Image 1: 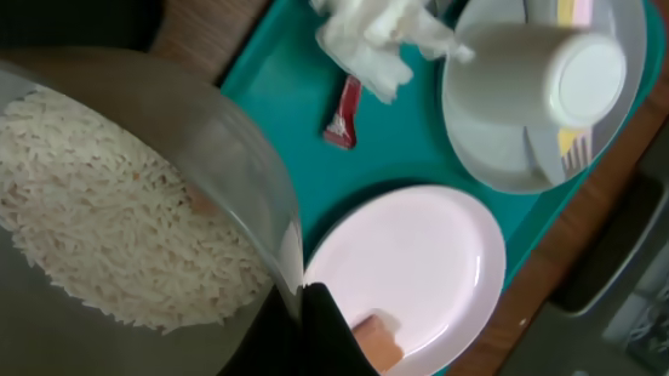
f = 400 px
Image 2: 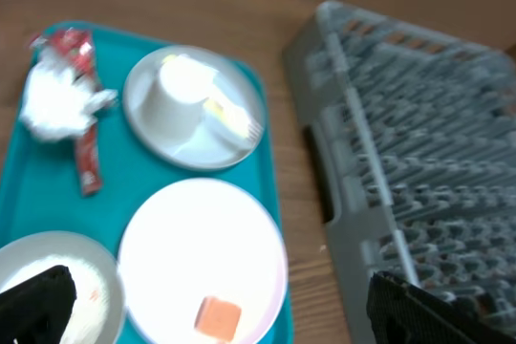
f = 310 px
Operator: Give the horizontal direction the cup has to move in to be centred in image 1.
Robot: left
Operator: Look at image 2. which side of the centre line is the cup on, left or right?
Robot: left
